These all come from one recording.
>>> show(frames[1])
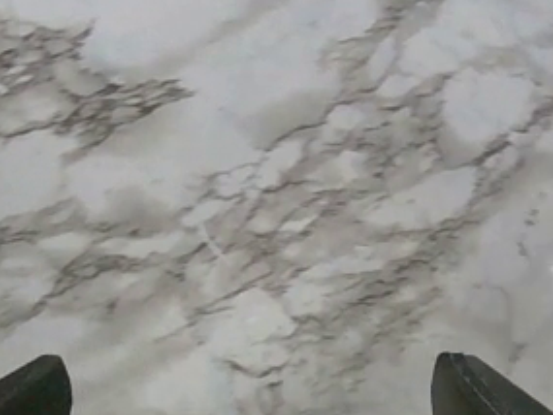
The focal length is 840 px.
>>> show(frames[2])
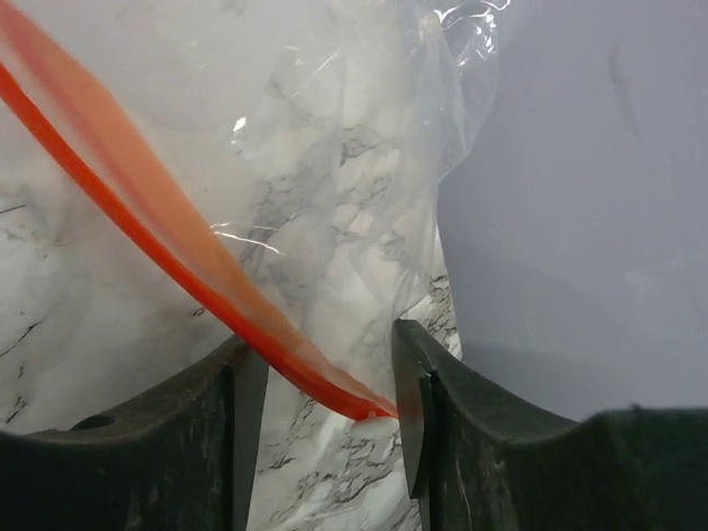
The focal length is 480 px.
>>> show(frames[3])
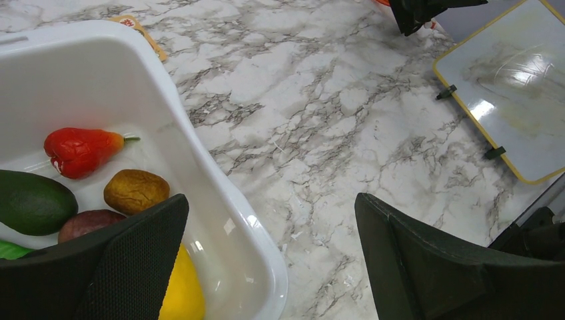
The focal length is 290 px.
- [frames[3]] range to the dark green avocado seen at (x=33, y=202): 27.6 cm
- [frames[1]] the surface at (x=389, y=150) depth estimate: 45.1 cm
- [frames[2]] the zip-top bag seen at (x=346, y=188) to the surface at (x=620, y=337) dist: 18.2 cm
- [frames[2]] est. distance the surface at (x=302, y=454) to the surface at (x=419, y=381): 9.7 cm
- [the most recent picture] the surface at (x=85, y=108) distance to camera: 31.9 cm
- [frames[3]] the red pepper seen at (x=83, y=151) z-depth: 31.0 cm
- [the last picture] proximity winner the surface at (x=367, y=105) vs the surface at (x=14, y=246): the surface at (x=14, y=246)
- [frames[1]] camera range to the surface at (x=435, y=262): 44.3 cm
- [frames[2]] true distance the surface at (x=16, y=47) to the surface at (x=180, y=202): 5.1 cm
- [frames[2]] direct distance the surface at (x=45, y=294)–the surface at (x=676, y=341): 27.5 cm
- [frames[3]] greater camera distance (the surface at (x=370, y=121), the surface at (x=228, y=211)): the surface at (x=370, y=121)
